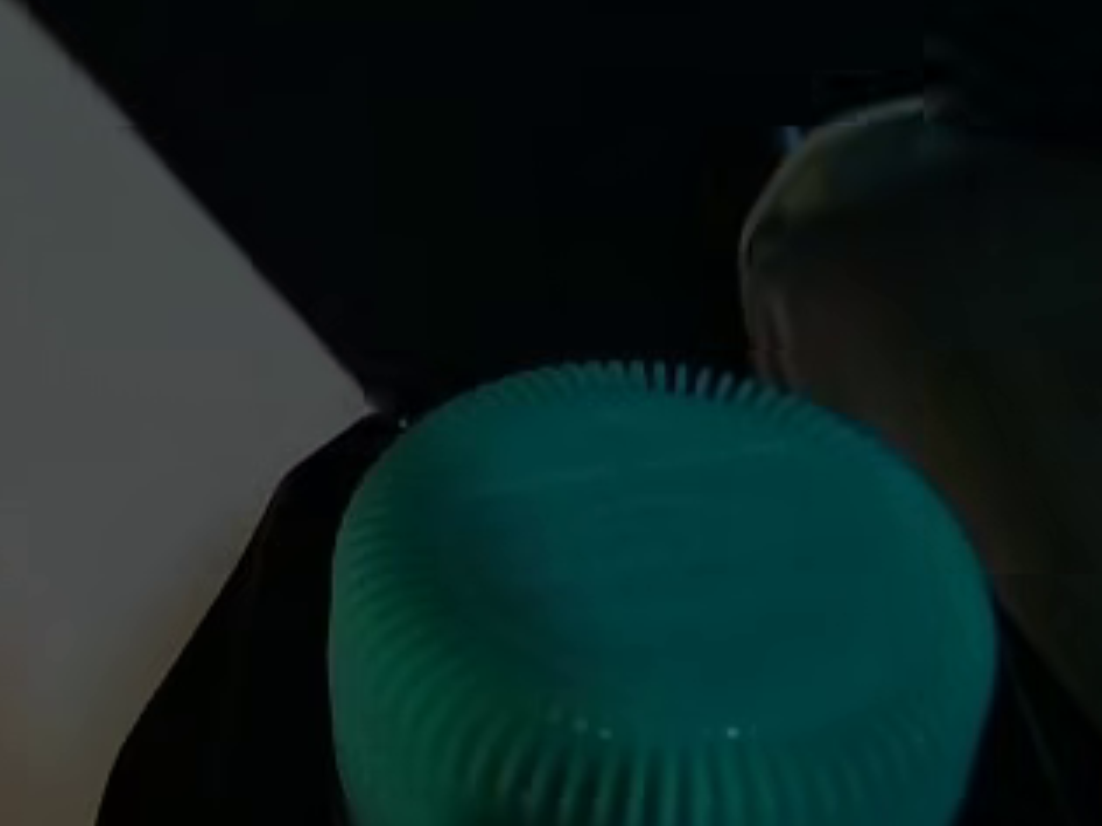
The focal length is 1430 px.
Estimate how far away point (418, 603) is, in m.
0.07
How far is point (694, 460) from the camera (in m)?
0.07
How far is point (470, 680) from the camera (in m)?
0.06
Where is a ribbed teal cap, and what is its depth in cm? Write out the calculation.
Position in the image: (666, 635)
Edge pixels: (330, 648), (969, 755)
Size in pixels = √((969 − 330)² + (755 − 648)²) = 648 px
True size ≈ 3.0 cm
Depth = focal length × true size / size in pixels = 1430 × 3.0 / 648 = 6.6 cm
